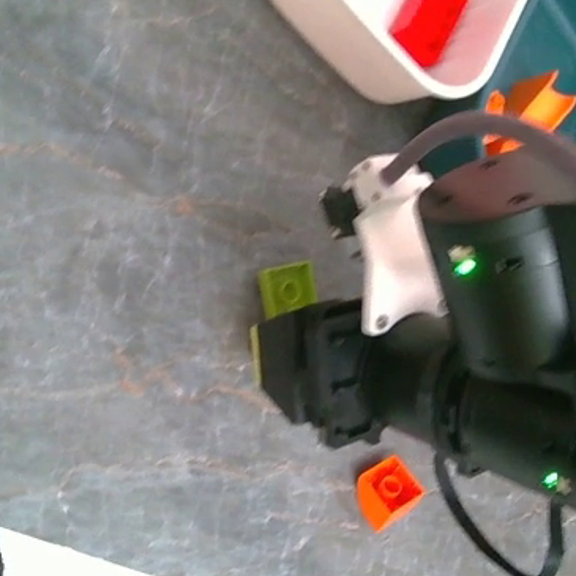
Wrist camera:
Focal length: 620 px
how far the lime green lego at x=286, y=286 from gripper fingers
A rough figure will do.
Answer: Roughly 27 centimetres.
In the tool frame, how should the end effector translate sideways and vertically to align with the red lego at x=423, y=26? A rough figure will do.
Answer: Right: 8 centimetres, up: 6 centimetres.
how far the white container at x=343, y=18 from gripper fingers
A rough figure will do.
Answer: Roughly 30 centimetres.
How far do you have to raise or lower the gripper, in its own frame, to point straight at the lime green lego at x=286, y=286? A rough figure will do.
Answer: Down: 7 centimetres.
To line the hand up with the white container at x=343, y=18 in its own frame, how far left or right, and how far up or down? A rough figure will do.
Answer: Right: 3 centimetres, up: 7 centimetres.
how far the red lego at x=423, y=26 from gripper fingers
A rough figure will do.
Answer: Roughly 39 centimetres.
